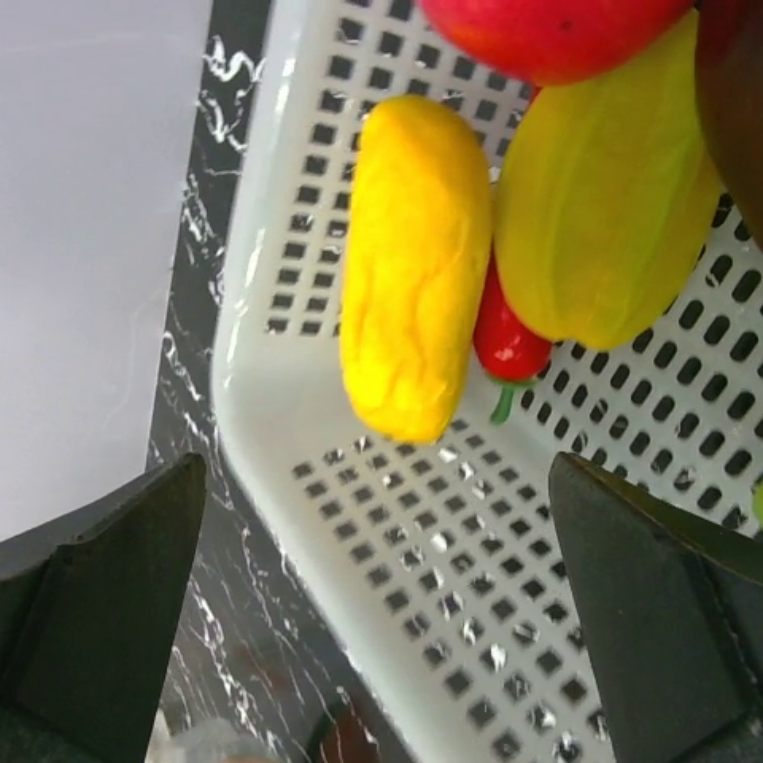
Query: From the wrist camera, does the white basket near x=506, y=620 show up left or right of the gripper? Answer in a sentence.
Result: The white basket near x=506, y=620 is positioned to the gripper's right.
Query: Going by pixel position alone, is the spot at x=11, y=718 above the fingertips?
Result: No.
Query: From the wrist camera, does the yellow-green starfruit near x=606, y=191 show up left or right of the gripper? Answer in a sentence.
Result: The yellow-green starfruit near x=606, y=191 is positioned to the gripper's right.
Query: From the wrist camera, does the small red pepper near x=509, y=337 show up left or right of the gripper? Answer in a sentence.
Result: The small red pepper near x=509, y=337 is positioned to the gripper's right.
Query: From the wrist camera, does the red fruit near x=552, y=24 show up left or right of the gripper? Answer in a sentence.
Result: The red fruit near x=552, y=24 is positioned to the gripper's right.
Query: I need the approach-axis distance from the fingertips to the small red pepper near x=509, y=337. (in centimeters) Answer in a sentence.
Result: In the pointing direction, the distance still to close between the jaws and the small red pepper near x=509, y=337 is 7.1 cm.
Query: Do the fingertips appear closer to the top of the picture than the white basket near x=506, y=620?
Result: Yes.
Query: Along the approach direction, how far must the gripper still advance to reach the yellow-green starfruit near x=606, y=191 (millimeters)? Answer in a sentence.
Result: The forward offset of the yellow-green starfruit near x=606, y=191 from the gripper's fingertips along the approach axis is 65 mm.
